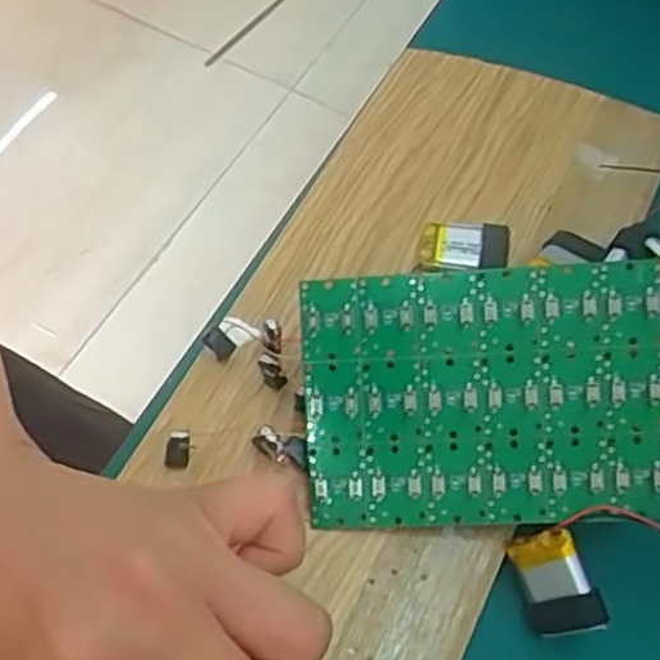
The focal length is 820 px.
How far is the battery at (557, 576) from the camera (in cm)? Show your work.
Edge pixels: (541, 530), (572, 634)
Real size ≈ 3.3 cm
Size in the image = √((572 − 541)² + (634 − 530)²) = 109 px
Depth = focal length × real size ÷ size in the image = 820 × 3.3 ÷ 109 = 24.8 cm
